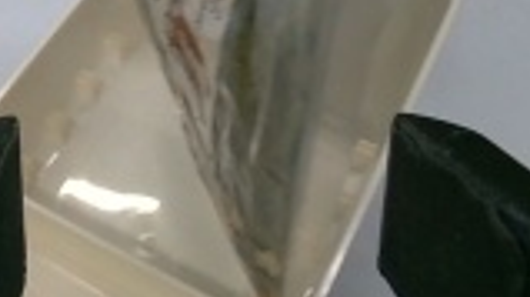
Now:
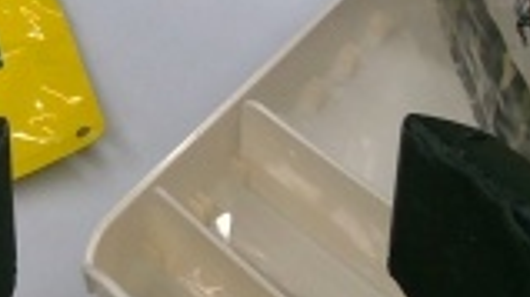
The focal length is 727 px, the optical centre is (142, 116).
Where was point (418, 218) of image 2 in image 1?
on the gripper
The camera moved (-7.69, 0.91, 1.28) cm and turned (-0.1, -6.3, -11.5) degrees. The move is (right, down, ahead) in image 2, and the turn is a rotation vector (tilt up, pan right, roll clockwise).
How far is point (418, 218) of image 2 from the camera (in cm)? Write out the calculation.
In image 1: it moves with the camera, so can't triangulate
Depth by eye ≈ 9.3 cm
